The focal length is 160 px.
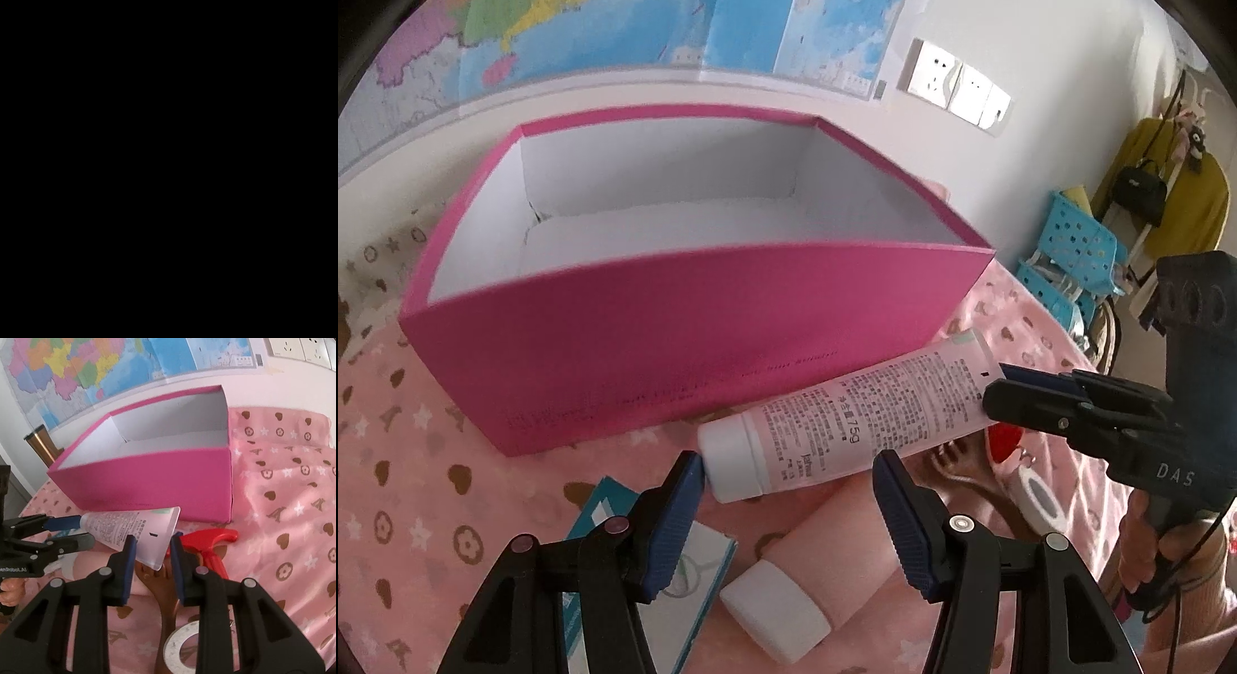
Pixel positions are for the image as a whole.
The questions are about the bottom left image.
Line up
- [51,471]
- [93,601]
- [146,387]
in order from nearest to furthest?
[93,601]
[51,471]
[146,387]

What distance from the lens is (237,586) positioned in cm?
7.3

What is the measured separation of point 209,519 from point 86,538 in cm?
14.3

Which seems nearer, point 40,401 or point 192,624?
point 192,624

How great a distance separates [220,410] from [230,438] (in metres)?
0.222

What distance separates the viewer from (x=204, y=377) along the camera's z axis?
0.264 meters

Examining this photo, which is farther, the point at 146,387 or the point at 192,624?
the point at 146,387

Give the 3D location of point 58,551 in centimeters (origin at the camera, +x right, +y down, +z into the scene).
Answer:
(-10.3, 4.5, 12.5)

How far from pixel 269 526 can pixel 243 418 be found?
0.815 feet

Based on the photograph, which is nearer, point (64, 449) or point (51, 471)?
point (51, 471)

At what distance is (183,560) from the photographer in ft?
0.308

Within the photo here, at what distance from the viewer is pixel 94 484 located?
0.205 metres

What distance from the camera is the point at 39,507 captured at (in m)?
0.365

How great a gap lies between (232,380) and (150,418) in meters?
0.216

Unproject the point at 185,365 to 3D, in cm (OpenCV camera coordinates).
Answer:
(4.7, -30.0, 25.1)

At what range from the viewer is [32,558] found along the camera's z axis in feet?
0.310

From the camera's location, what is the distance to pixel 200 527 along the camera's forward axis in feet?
0.651

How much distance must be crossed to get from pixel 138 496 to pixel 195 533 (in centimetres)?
8.2

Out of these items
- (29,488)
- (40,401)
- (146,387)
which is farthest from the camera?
(29,488)

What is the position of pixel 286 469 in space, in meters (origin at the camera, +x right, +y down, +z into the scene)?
(0.192, -0.055, 0.203)

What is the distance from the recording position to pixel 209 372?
0.819 feet

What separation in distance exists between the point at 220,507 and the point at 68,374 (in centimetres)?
55.0

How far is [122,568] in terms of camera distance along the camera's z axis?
0.273 feet
